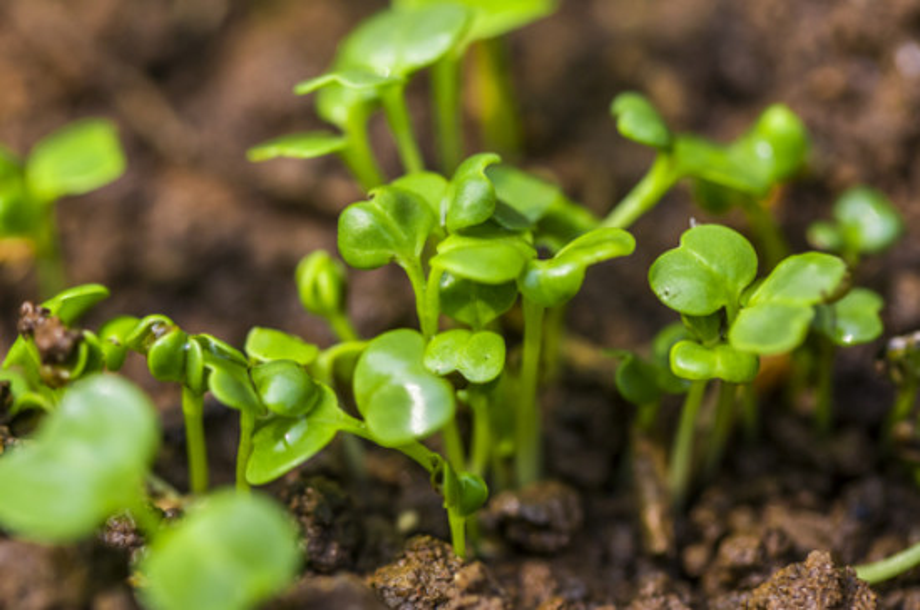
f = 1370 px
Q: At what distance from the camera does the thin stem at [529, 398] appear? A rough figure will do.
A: 0.16 m.
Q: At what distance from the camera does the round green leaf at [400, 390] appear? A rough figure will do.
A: 0.14 m.
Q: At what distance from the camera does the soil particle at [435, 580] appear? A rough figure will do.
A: 0.15 m.
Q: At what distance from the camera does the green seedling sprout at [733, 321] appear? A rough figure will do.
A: 0.15 m.
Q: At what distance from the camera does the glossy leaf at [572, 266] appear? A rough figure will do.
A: 0.14 m.
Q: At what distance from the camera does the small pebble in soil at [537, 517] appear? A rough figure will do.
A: 0.16 m.
